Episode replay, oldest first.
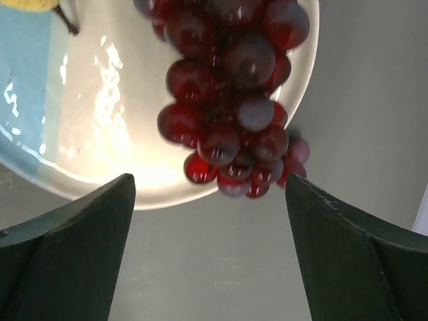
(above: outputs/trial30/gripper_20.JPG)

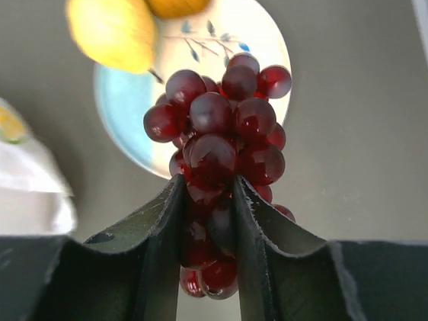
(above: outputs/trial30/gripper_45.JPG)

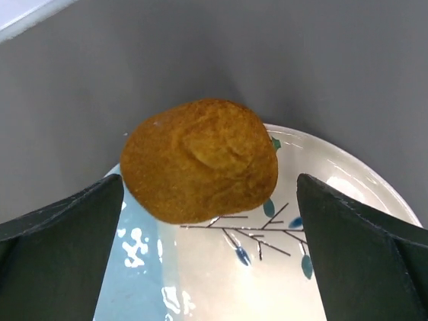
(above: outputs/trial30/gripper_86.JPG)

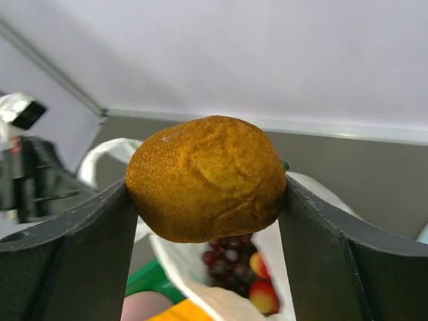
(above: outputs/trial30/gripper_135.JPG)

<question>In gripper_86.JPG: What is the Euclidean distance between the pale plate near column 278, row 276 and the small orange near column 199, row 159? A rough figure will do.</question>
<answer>About 0.10 m</answer>
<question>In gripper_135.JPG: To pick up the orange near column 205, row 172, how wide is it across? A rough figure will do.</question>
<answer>About 0.06 m</answer>
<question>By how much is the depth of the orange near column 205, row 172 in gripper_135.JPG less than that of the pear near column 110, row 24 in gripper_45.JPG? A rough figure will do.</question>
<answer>0.14 m</answer>
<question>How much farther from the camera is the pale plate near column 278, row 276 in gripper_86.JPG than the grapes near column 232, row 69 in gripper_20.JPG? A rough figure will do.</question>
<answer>0.05 m</answer>
